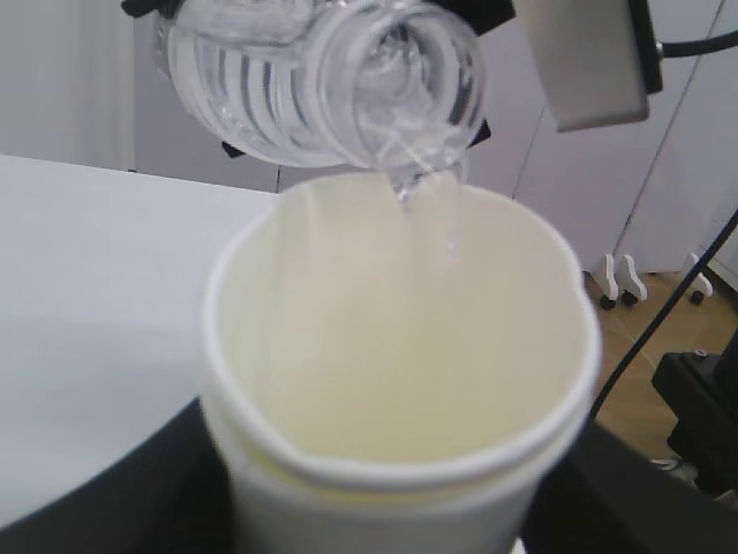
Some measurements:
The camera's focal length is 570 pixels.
From the camera's point of view, is the spot at (173, 197) or the spot at (656, 299) farther away? Tell me briefly.
The spot at (656, 299).
The spot at (662, 209) vs the spot at (360, 521), which is nearer the lens? Tell me briefly.
It looks like the spot at (360, 521) is nearer.
Which lies at a shorter distance from the camera: the spot at (168, 438) or the spot at (705, 185)? Tell me briefly.
I'd say the spot at (168, 438).
